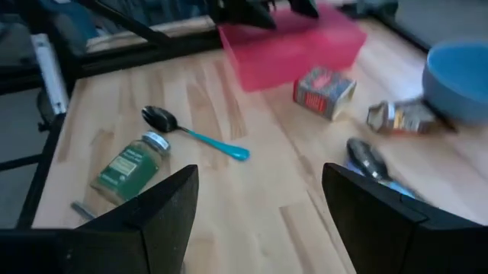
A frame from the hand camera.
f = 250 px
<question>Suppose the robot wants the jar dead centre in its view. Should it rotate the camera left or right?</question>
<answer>left</answer>
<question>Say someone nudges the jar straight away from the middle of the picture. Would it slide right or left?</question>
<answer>left</answer>
